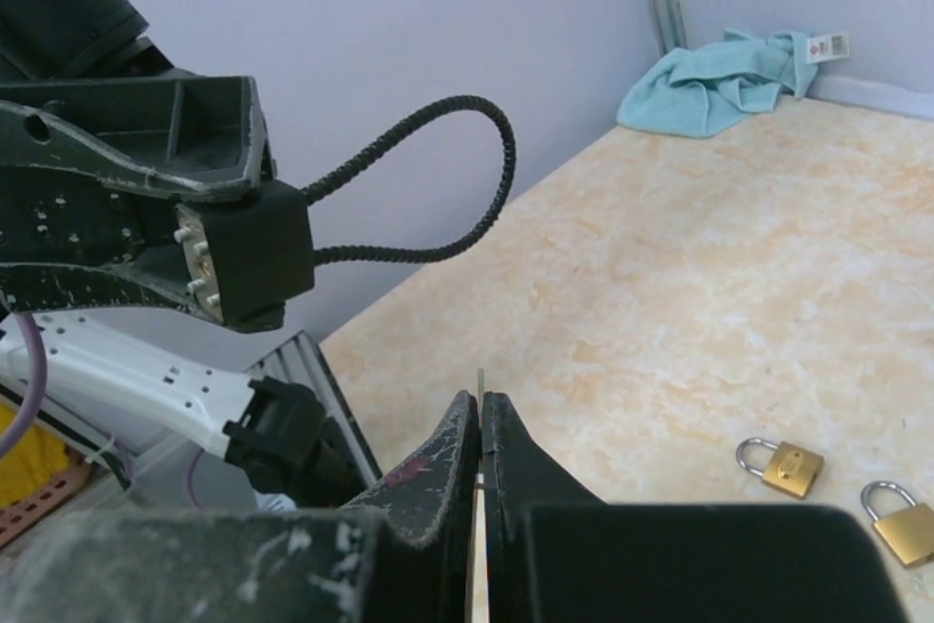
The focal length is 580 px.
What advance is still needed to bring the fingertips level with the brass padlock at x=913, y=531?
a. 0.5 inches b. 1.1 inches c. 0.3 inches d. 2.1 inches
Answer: d
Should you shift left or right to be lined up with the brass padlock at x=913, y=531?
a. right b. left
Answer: a
